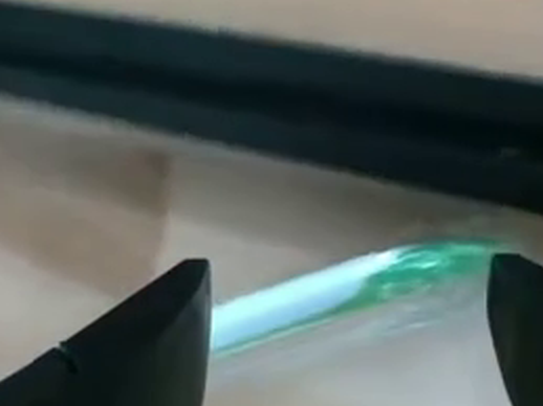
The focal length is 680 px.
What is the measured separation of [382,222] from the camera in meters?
0.133

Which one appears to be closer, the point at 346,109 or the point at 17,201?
the point at 346,109

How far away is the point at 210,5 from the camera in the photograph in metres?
0.128

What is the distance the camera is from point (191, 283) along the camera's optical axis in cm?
9.6

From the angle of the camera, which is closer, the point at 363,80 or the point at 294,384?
the point at 363,80

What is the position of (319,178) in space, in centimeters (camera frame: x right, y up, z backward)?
(1.0, 0.5, -13.6)

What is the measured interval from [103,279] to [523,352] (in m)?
0.099

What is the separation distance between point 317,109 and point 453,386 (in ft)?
0.199

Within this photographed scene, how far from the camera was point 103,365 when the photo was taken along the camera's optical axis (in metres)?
0.072

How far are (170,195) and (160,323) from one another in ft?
0.233

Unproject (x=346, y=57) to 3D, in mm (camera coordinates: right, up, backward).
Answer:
(13, 25, -115)

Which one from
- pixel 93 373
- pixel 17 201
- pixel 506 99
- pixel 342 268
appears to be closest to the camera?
pixel 93 373

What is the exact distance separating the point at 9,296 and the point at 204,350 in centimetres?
9.5

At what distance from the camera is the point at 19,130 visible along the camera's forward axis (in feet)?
0.542

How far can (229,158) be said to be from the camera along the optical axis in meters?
0.144

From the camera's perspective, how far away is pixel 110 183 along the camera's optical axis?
157 millimetres

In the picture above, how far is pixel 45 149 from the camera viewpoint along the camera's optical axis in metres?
0.163
